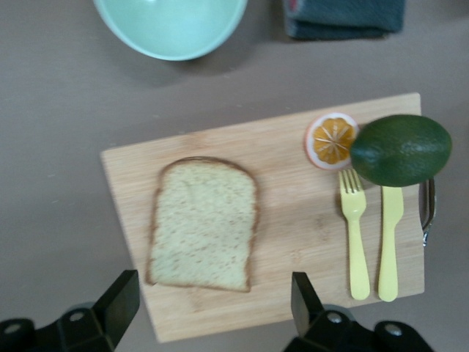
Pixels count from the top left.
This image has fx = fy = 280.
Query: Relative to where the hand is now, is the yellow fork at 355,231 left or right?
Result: right
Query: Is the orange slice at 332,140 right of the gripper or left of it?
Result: right
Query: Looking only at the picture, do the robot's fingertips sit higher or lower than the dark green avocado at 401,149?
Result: lower
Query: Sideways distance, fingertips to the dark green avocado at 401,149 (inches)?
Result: right 5.9 in
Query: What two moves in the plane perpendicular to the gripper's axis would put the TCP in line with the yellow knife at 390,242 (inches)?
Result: right 7.3 in, down 1.2 in
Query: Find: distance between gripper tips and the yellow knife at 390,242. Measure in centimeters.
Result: 24.0 cm
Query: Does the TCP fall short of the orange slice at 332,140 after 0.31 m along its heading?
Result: no
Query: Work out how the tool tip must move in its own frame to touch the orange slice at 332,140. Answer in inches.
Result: right 4.3 in, up 3.2 in, forward 5.3 in
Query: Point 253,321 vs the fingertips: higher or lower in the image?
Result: lower
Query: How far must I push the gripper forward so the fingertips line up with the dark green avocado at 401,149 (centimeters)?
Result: 8.0 cm
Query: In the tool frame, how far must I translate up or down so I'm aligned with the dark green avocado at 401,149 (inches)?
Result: up 2.9 in
